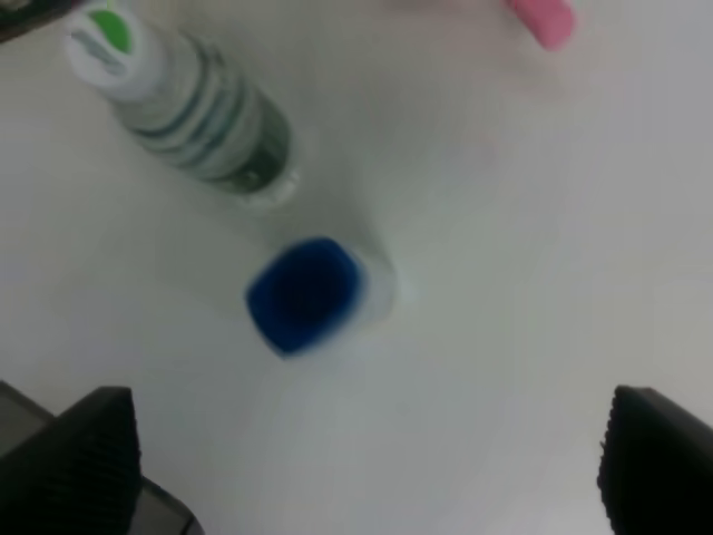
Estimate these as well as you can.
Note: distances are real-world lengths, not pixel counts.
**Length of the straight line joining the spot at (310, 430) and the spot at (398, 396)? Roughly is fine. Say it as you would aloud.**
two inches

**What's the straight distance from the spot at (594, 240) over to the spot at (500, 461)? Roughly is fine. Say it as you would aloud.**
five inches

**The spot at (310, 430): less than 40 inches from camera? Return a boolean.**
true

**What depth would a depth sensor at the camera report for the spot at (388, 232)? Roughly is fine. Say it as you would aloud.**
sixteen inches

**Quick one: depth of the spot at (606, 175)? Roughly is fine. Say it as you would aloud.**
fifteen inches

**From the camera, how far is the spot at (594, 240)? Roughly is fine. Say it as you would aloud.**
fifteen inches

